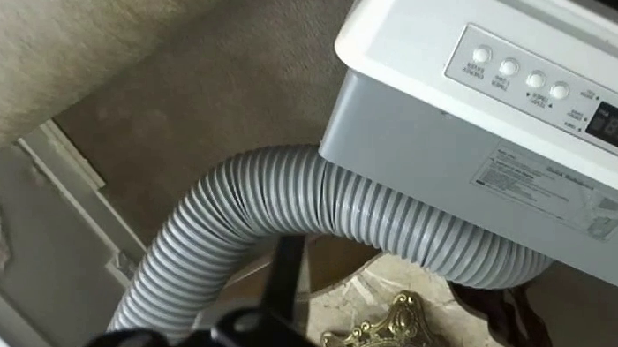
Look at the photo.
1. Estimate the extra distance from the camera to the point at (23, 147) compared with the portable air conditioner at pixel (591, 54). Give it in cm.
about 109 cm
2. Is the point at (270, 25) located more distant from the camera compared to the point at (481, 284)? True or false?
true
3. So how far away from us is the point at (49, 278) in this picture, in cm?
about 150 cm
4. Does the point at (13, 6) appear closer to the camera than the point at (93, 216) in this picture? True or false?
true
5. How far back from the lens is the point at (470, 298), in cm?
about 99 cm
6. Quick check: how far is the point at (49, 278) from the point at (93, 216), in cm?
about 23 cm
